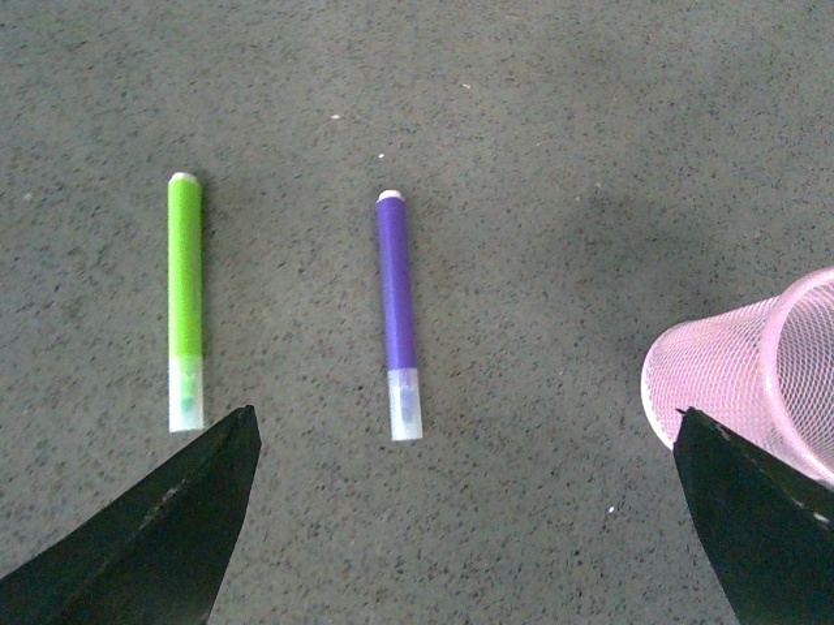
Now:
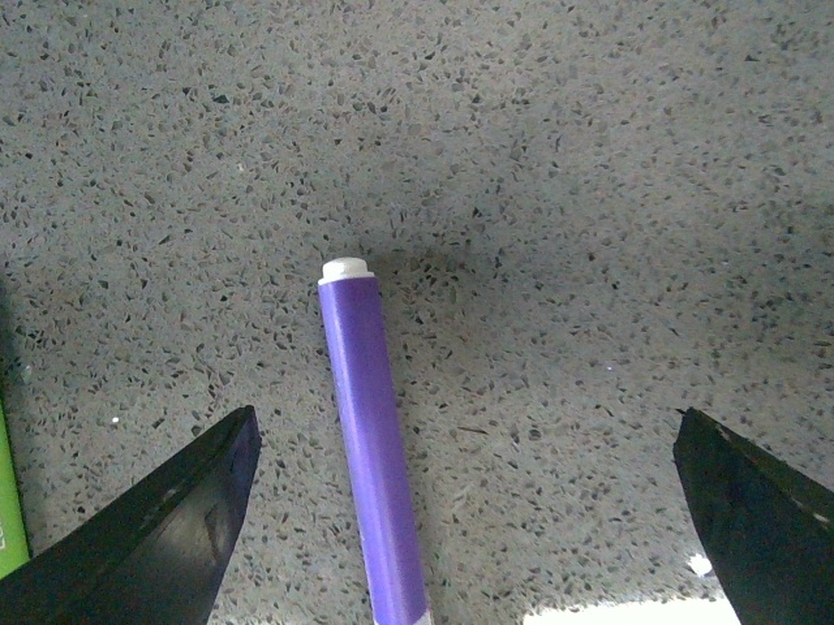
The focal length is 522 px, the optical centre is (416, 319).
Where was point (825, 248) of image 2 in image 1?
[618, 216]
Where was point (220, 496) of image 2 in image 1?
on the gripper
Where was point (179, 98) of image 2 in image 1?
[313, 111]
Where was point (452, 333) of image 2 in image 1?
[440, 234]
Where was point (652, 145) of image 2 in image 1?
[539, 162]
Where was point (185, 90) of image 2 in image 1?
[317, 108]
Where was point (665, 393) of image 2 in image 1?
[543, 274]
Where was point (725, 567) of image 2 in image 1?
on the gripper
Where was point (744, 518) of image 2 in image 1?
on the gripper
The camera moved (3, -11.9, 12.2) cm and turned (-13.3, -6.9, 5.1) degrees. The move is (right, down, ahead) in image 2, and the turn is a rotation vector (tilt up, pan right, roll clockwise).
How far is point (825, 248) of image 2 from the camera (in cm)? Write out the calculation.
Match in image 1: (618, 216)
Lens distortion: small
Without the rotation = (618, 216) rotated by (13.3, 6.9, -5.1) degrees = (698, 47)
Parallax in y = 47 - 248 = -201 px
Pixels from centre = 47 - 319 = -272 px
Depth = (focal length * move down - pixels from centre * move ahead) / parallax = (522 * (-11.9) - (-272) * 12.2) / (-201) = (-6211.8 - (-3318.4)) / (-201) = -2893.4 / (-201) = 14.4 cm
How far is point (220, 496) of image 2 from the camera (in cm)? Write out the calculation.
Match in image 1: it moves with the camera, so can't triangulate
Depth ~ 8.2 cm
